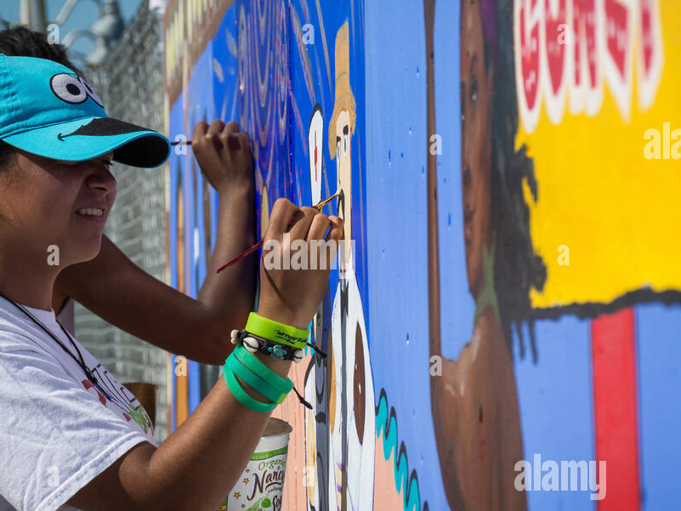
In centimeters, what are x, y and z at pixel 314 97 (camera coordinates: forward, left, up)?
(238, 6, 38)

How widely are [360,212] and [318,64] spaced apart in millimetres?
509

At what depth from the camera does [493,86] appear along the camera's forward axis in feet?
4.45

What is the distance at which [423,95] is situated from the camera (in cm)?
167

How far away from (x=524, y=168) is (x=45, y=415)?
2.66 ft

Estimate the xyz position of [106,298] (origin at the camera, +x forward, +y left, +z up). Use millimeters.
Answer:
(2670, 637, -116)

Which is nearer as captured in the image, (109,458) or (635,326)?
(635,326)

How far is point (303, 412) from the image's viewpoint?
259 centimetres

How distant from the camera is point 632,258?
1.02 metres

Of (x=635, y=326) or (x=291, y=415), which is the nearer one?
(x=635, y=326)

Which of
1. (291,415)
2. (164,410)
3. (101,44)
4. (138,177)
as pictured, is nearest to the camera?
(291,415)

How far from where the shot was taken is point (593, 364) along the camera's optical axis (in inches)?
43.3

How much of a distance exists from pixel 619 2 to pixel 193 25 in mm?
3869

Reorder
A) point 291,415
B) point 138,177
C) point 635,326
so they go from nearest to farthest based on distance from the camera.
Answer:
point 635,326, point 291,415, point 138,177

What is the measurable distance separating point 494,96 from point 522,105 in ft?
0.30

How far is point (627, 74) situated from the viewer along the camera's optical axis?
1.05 meters

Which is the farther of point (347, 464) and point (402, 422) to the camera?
point (347, 464)

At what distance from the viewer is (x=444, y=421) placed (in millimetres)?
1550

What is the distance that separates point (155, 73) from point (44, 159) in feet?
15.8

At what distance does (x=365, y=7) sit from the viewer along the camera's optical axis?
2.03 meters

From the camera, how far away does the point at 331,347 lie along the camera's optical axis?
2.22 metres

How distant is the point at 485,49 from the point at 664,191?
48 cm

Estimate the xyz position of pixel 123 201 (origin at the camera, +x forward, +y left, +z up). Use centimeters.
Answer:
(788, 173, 43)
